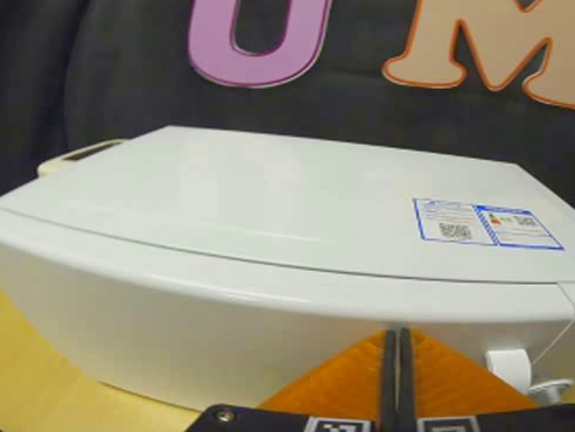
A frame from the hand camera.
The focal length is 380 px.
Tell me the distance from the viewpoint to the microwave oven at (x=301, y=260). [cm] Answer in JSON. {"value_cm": 17}
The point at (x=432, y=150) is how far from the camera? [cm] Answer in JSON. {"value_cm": 53}
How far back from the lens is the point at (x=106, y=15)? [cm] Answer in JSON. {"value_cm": 61}
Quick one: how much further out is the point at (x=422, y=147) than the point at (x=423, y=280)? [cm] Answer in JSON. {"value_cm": 38}
